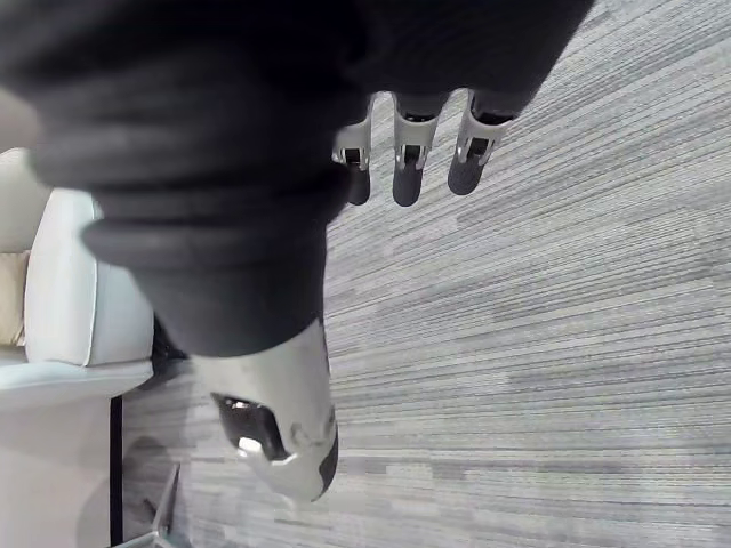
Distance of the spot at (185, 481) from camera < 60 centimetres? No.
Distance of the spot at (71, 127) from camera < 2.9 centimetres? No.
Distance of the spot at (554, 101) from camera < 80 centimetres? Yes.
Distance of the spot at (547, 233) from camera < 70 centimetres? Yes.
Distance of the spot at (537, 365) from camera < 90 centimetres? Yes.
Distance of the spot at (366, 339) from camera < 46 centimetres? No.
